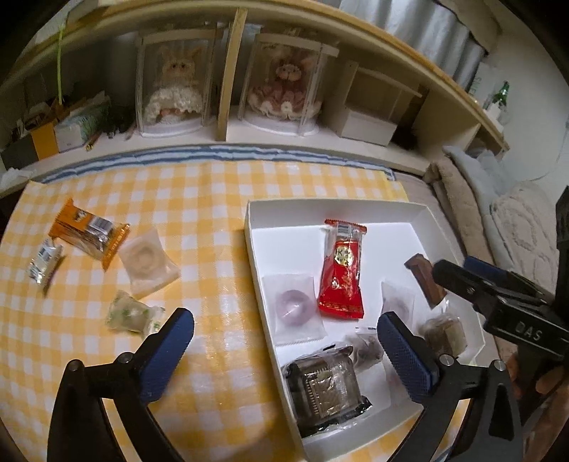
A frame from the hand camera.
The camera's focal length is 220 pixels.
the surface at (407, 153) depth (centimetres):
57
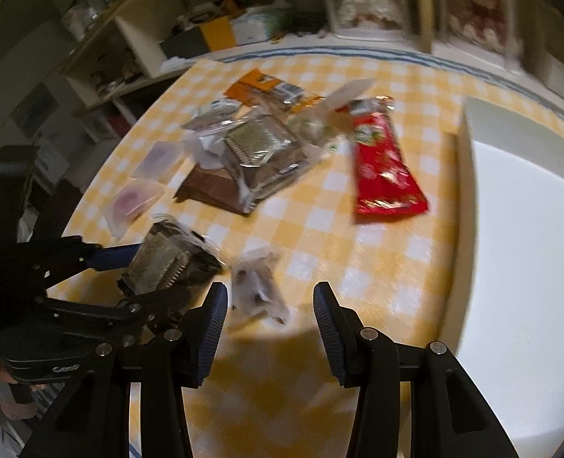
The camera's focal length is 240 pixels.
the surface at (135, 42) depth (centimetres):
42
